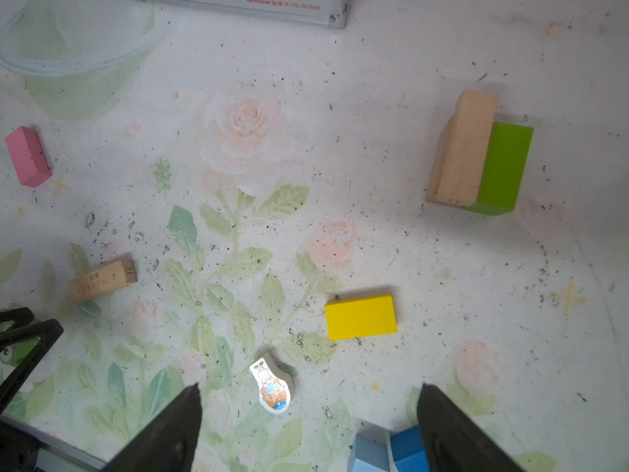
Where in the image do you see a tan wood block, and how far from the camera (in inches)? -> (x=467, y=150), 8 inches
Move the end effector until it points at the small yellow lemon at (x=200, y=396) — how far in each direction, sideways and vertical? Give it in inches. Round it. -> I can't see the small yellow lemon here.
